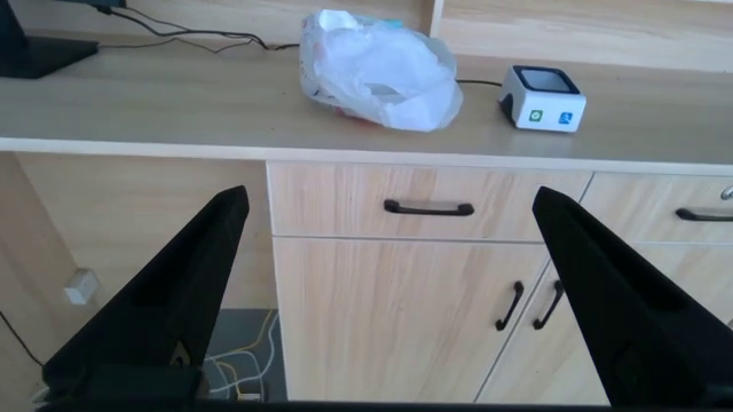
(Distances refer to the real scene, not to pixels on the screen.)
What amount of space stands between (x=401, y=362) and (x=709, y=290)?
0.613 m

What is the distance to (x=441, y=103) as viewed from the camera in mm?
449

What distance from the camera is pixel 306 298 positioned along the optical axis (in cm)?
66.1

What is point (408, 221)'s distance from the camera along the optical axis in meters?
0.567

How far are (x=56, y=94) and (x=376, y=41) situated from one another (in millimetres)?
489

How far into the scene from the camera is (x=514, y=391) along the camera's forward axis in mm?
917

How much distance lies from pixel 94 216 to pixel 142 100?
74.2 centimetres

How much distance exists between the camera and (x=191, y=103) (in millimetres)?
566

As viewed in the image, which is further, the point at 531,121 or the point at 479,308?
the point at 479,308

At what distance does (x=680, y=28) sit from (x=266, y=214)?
1152mm

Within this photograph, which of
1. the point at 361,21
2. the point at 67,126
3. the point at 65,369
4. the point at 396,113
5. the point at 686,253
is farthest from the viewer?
the point at 686,253

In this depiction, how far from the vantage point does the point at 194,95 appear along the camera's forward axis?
59.1cm

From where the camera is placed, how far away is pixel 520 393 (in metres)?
0.919

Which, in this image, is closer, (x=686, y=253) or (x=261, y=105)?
(x=261, y=105)

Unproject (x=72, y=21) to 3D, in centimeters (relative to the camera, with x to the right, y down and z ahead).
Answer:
(-63.0, -41.7, 78.9)

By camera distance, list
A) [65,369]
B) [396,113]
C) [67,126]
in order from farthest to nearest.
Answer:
[67,126], [396,113], [65,369]

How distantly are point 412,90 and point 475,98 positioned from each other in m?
0.266

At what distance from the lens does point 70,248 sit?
1.184 metres

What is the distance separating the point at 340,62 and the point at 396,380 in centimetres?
68.8

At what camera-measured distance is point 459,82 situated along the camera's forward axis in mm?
731

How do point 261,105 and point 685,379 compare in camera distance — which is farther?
point 261,105

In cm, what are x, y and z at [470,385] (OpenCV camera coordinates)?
(22.9, 38.7, 88.2)

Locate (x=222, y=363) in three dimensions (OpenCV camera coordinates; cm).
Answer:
(-48.7, 47.8, 124.3)
